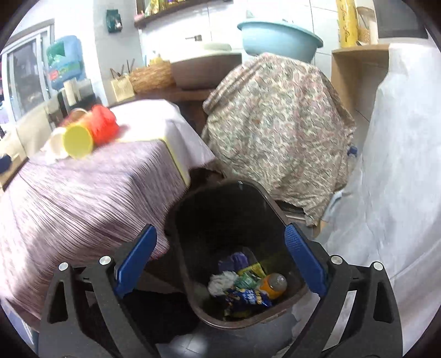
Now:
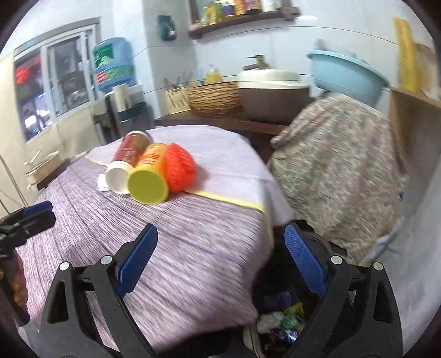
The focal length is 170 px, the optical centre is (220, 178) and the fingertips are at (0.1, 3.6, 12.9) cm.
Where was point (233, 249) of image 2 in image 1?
[129, 165]
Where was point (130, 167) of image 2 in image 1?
[67, 131]
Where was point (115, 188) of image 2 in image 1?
[56, 153]
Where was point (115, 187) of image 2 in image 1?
[57, 151]
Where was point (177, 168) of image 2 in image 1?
[98, 120]
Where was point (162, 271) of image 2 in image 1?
[76, 195]
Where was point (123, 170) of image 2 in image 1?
[61, 134]
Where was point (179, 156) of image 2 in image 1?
[101, 112]
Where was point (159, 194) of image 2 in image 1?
[86, 145]
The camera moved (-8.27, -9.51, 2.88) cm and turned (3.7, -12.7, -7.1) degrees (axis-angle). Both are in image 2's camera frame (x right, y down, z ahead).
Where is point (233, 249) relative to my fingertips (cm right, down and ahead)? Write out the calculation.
In image 1: (129, 165)
Lens distortion: too large to triangulate
Estimated depth ≈ 18.4 cm
Right of the camera ≈ 1.5 cm
Down from the camera ≈ 8.2 cm
From the fingertips = (right, down, depth) - fingertips = (1.5, 8.2, 18.4) - (0.1, 3.6, 12.9) = (1.4, 4.6, 5.5) cm
Between the fingers? no
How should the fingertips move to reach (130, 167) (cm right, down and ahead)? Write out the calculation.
In image 1: (67, 131)
Lens distortion: too large to triangulate
Estimated depth ≈ 27.4 cm
Right of the camera ≈ -16.1 cm
Down from the camera ≈ -2.0 cm
From the fingertips = (right, down, depth) - fingertips = (-16.1, -2.0, 27.4) - (0.1, 3.6, 12.9) = (-16.2, -5.6, 14.5) cm
Between the fingers? no
